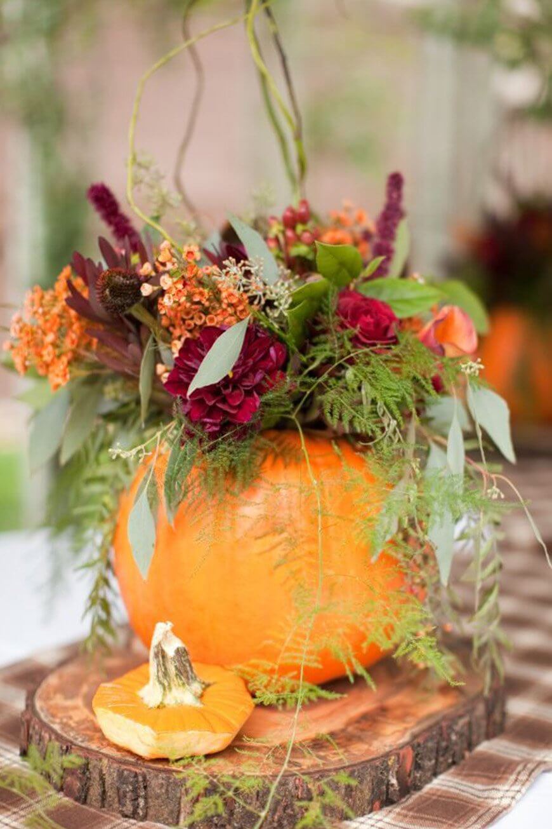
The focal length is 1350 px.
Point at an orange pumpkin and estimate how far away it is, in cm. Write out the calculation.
Pixel: (269, 568)
Opposite edges: (123, 598), (386, 553)
Apparent span = sqrt((386 - 123)^2 + (598 - 553)^2) = 267 px
True span ≈ 22.0 cm
Depth = focal length * true span / apparent span = 1350 * 22.0 / 267 = 111.2 cm
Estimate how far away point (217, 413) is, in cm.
106.5
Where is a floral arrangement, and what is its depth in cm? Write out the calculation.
Pixel: (267, 377)
Opposite edges: (15, 326), (507, 434)
Apparent span = sqrt((507 - 15)^2 + (434 - 326)^2) = 504 px
True span ≈ 42.1 cm
Depth = focal length * true span / apparent span = 1350 * 42.1 / 504 = 112.8 cm
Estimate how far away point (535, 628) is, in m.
1.519
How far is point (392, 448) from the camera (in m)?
1.099
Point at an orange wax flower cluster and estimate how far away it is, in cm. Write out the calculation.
Pixel: (49, 331)
Opposite edges: (40, 375), (67, 265)
Apparent span = sqrt((67 - 40)^2 + (375 - 265)^2) = 113 px
True span ≈ 9.6 cm
Depth = focal length * true span / apparent span = 1350 * 9.6 / 113 = 114.7 cm
